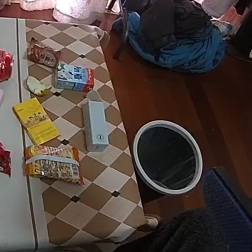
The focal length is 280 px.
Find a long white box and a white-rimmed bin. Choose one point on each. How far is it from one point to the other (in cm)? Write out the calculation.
Long white box: pixel (95, 126), depth ≈ 56.7 cm
White-rimmed bin: pixel (164, 135), depth ≈ 92.6 cm
Offset across the image ≈ 26.5 cm
Depth offset = 92.6 - 56.7 = 35.9 cm
Straight-line distance = √(offset across the image² + depth offset²) = √(26.5² + 35.9²) = 44.6 cm
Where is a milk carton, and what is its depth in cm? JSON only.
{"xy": [74, 78], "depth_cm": 63.2}
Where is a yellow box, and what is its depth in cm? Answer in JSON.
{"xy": [34, 120], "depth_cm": 56.1}
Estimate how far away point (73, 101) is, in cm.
63.1
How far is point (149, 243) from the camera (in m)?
0.497
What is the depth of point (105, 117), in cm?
62.9
